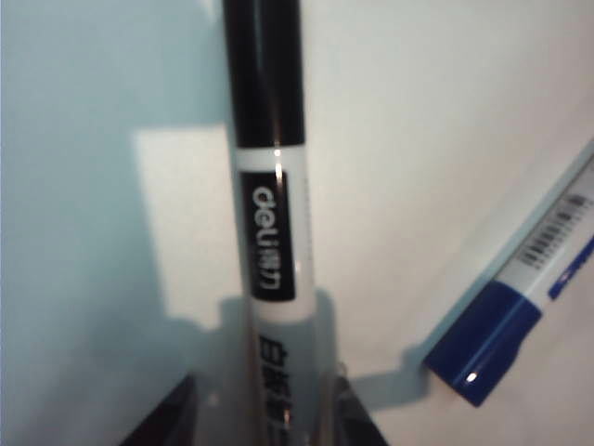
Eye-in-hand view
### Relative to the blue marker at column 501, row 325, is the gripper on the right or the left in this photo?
left

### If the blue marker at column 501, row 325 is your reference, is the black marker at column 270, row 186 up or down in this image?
up

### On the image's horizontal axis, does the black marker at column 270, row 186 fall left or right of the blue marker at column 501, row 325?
left

